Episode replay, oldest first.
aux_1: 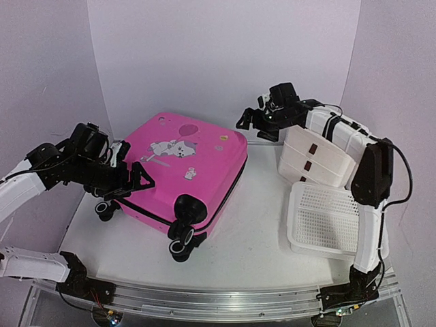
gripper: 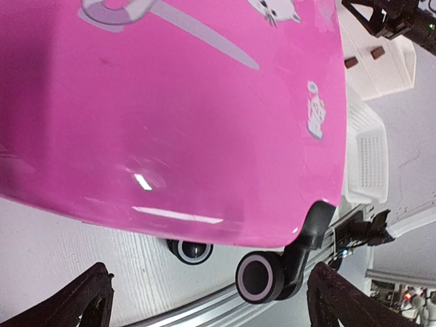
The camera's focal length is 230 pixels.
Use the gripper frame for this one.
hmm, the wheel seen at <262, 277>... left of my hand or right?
Right.
